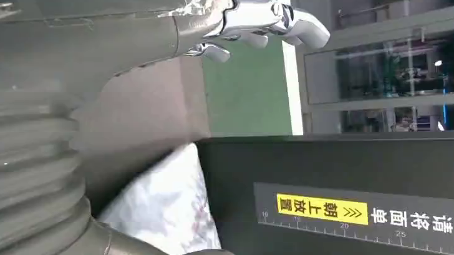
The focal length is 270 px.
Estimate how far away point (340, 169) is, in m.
0.252
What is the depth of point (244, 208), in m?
0.308
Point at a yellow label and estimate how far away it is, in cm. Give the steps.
Pixel: (343, 211)
Edge pixels: (277, 204), (367, 214)
Span in pixels = sqrt((367 - 277)**2 + (214 - 204)**2) = 91 px
True span ~ 9.0 cm
Depth = focal length * true span / span in pixels = 270 * 9.0 / 91 = 26.7 cm
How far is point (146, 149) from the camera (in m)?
0.283
